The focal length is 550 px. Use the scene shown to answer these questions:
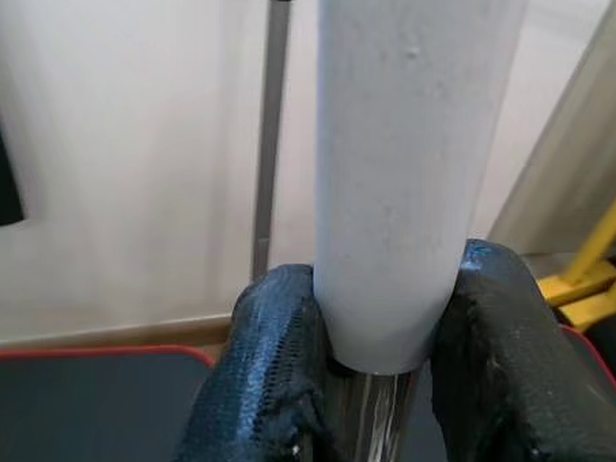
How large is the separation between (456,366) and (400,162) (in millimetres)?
30

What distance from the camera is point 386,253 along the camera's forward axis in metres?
0.072

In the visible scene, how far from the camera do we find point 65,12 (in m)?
0.498

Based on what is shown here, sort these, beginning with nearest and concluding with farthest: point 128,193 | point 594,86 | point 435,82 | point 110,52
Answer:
point 435,82 → point 110,52 → point 128,193 → point 594,86

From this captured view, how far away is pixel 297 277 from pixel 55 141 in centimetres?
57.5

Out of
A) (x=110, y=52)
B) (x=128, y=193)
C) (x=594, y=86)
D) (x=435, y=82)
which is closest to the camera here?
(x=435, y=82)

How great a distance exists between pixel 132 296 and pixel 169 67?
382mm

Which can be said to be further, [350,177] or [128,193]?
[128,193]

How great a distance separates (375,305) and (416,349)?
13 millimetres

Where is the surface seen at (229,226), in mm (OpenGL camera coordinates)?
(-108, 7, -760)

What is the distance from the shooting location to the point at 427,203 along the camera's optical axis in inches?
2.64

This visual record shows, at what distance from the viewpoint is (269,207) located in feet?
2.004

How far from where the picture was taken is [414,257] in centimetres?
7.1

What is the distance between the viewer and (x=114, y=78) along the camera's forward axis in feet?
1.829

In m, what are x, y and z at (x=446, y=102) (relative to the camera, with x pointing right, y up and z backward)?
(0.016, 0.015, -0.062)

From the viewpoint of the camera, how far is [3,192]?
569 mm

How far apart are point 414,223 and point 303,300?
0.76 inches

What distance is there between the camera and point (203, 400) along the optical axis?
2.51 inches

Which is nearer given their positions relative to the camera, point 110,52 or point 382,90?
point 382,90

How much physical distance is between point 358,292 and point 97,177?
61.8 centimetres

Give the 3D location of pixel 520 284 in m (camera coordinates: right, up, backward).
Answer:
(0.031, -0.008, -0.080)

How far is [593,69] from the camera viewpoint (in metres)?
0.755

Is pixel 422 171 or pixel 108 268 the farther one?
pixel 108 268
